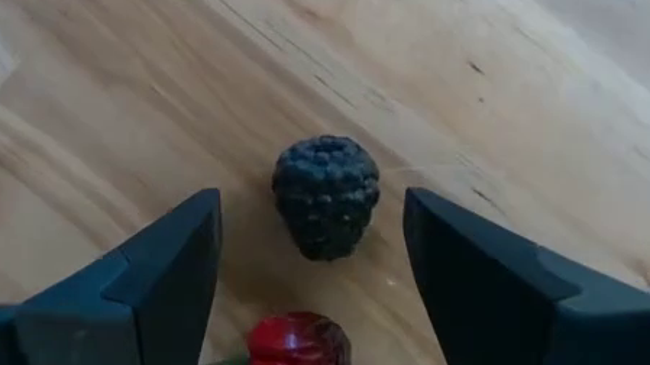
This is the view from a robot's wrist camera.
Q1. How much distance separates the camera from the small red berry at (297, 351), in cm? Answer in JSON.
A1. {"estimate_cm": 9.7}

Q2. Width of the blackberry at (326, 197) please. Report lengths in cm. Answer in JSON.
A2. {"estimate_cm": 2.2}

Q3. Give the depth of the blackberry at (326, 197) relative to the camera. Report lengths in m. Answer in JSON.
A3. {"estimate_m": 0.097}

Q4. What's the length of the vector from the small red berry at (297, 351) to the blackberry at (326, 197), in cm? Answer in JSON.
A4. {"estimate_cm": 3.2}

